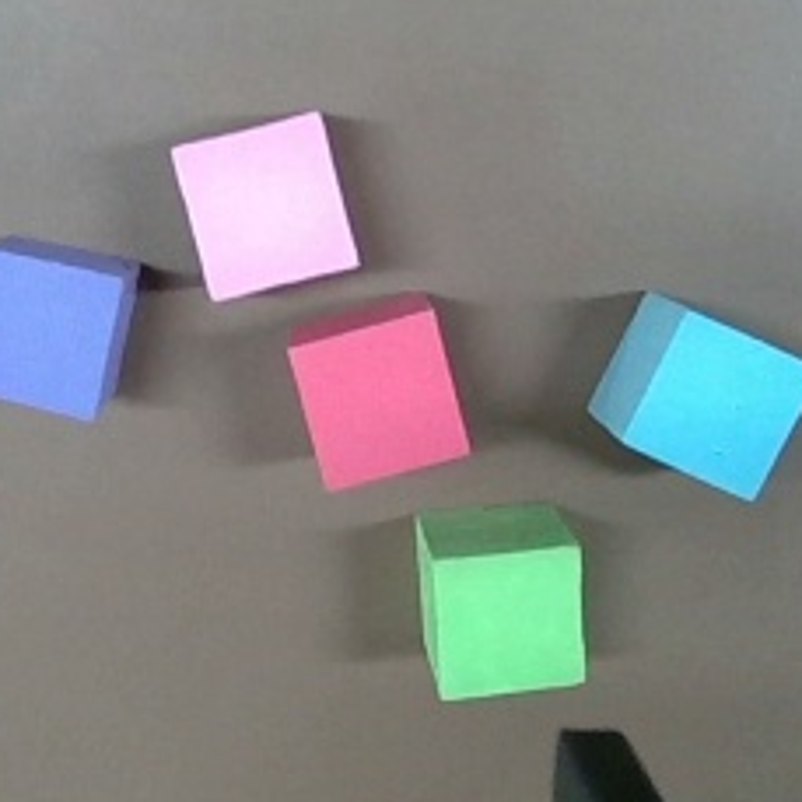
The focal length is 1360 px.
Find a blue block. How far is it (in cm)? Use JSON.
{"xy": [695, 393], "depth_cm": 53.3}
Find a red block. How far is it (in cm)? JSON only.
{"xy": [376, 383], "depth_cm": 53.9}
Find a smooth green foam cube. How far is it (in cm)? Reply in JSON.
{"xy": [499, 569], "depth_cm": 54.4}
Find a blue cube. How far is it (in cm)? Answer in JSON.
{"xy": [47, 306], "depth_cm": 53.7}
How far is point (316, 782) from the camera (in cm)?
62.2
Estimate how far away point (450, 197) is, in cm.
58.7
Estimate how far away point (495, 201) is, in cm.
58.6
